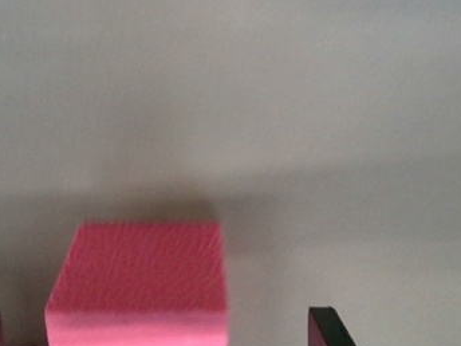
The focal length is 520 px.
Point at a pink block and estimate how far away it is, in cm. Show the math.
Location: (138, 309)
Opposite edges: (48, 336), (227, 336)
Size in the image = 227 − 48 = 179 px
Real size ≈ 5.4 cm
Depth = focal length × real size ÷ size in the image = 520 × 5.4 ÷ 179 = 15.7 cm
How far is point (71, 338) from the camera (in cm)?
15.7
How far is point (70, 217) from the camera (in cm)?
22.2
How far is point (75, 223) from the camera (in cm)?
22.3
